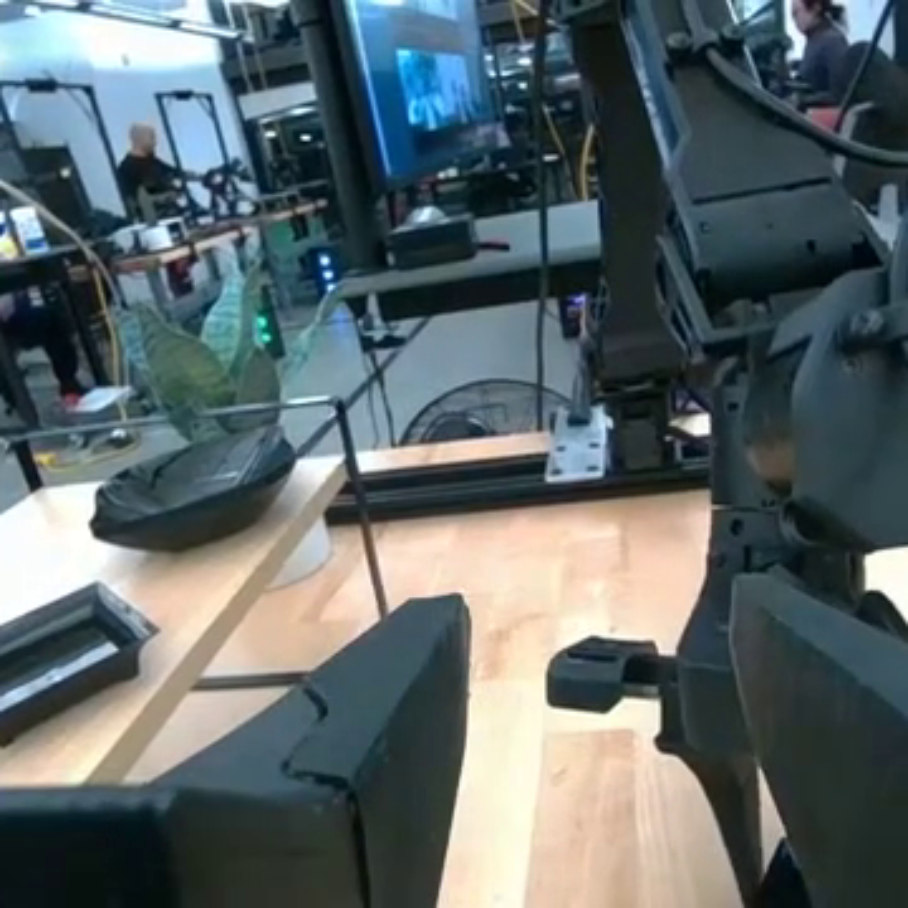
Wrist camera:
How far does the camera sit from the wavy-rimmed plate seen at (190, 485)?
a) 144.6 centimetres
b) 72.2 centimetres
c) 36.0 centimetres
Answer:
c
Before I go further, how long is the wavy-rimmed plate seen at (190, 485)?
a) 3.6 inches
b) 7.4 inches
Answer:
a
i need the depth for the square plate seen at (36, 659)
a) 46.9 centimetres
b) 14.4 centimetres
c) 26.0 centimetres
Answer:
c
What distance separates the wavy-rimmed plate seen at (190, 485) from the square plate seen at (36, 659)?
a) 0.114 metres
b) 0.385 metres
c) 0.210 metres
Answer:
a
